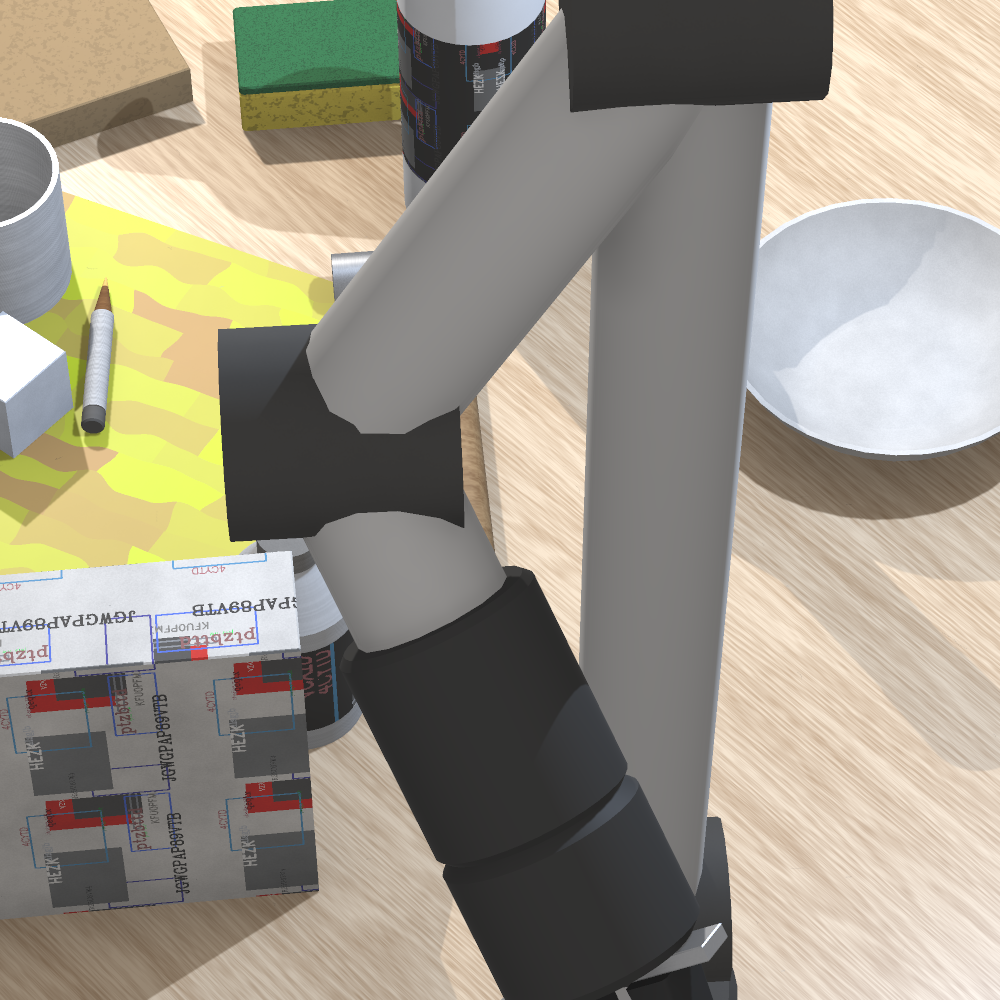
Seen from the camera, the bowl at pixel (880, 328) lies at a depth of 2.19 m.
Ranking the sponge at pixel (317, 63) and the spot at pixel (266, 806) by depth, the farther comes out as the sponge at pixel (317, 63).
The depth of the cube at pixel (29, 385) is 2.12 m.
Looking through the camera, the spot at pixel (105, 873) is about 1.94 m away.
